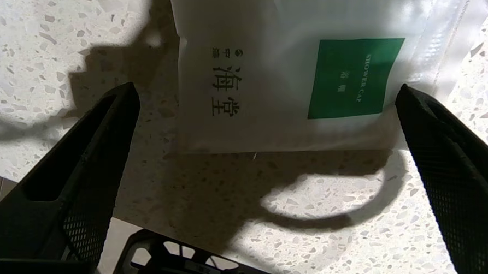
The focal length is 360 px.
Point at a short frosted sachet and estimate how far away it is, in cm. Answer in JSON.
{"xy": [273, 56], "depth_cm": 11.8}
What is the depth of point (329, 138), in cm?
13.7
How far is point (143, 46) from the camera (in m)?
0.125
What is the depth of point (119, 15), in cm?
12.0
